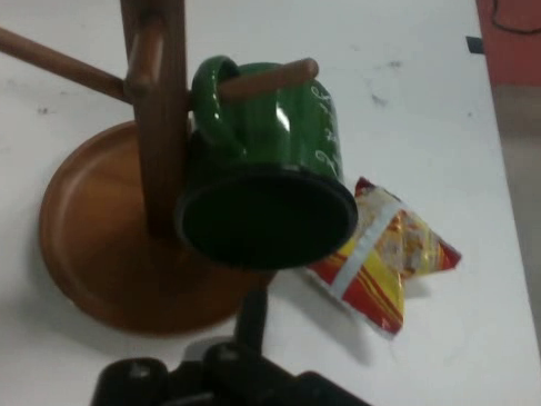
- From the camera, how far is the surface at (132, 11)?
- Roughly 24.8 cm from the viewpoint.
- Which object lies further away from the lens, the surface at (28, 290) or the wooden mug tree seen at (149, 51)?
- That would be the surface at (28, 290).
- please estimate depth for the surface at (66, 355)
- 39.4 cm from the camera.
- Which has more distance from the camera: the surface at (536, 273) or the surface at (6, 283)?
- I think the surface at (536, 273).
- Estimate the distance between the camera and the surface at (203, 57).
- About 51.0 cm.
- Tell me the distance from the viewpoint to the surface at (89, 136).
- Estimated at 46.4 cm.
